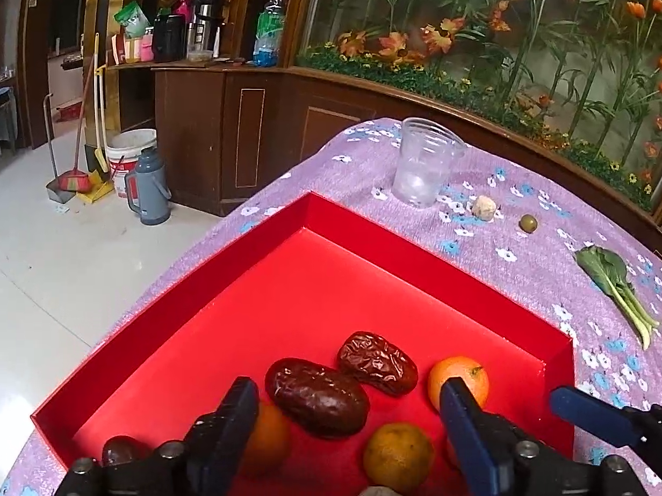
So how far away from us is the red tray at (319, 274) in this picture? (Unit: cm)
23.0
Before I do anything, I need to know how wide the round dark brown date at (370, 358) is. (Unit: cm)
2.4
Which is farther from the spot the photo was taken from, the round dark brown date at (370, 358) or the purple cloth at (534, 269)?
purple cloth
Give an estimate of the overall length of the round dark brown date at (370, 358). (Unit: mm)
45
